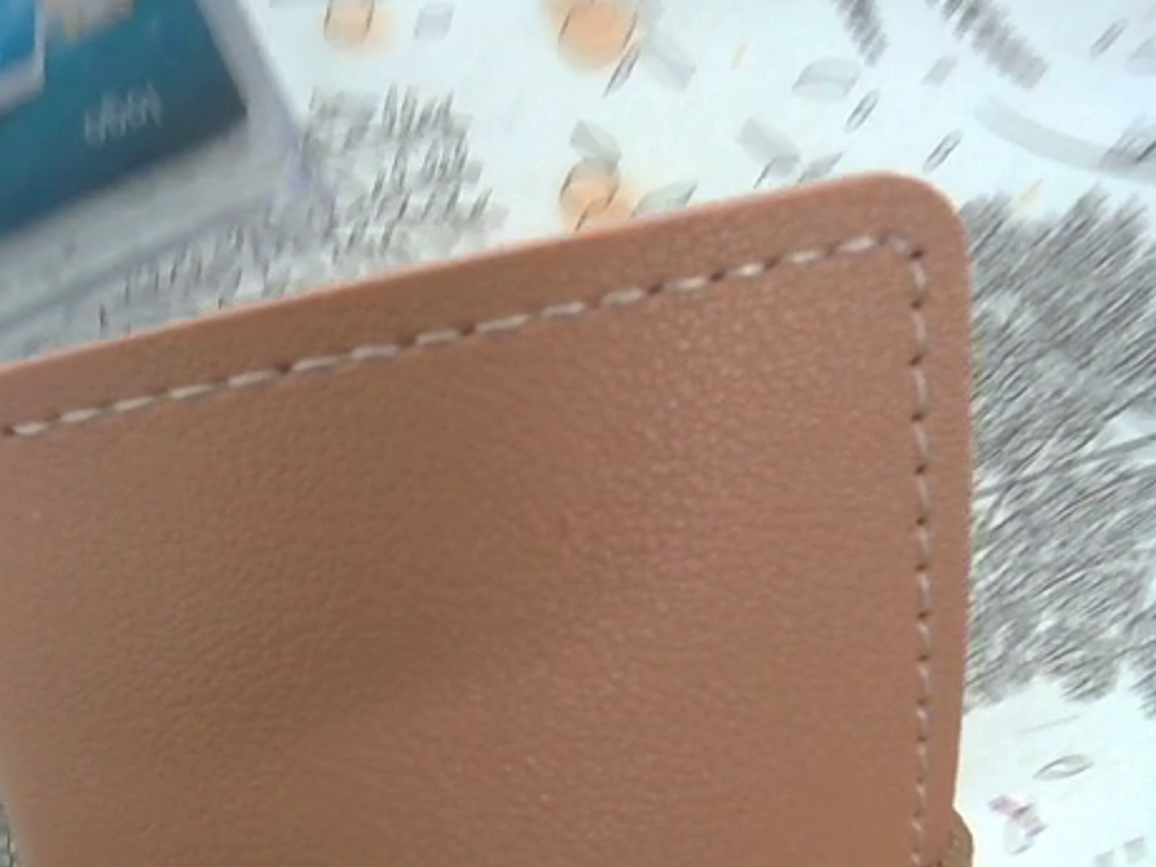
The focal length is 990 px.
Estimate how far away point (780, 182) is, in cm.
17.0
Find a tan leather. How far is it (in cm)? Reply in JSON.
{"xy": [456, 644], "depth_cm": 5.6}
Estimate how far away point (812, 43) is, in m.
0.173
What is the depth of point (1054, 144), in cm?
17.1
